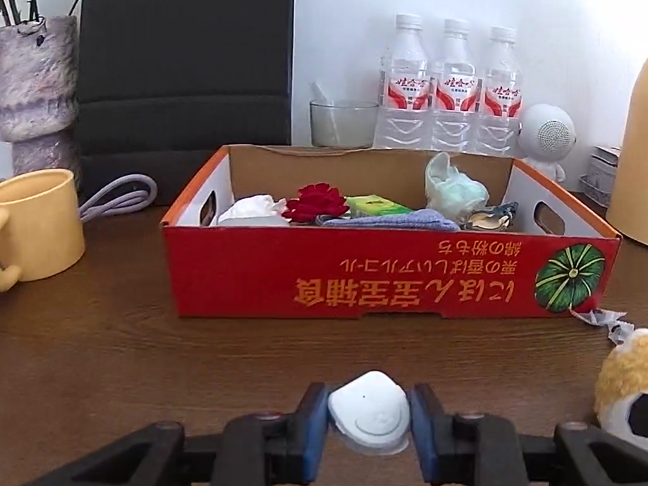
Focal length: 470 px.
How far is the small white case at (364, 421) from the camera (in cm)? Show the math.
Real span ~ 2.2 cm
Edges: (339, 434), (407, 400)
Span in the image = sqrt((407 - 339)**2 + (434 - 400)**2) = 76 px
Distance from the camera = focal length * real span / span in the image = 470 * 2.2 / 76 = 13.6 cm
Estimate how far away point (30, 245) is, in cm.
33.2
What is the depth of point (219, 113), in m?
0.484
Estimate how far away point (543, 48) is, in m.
0.588
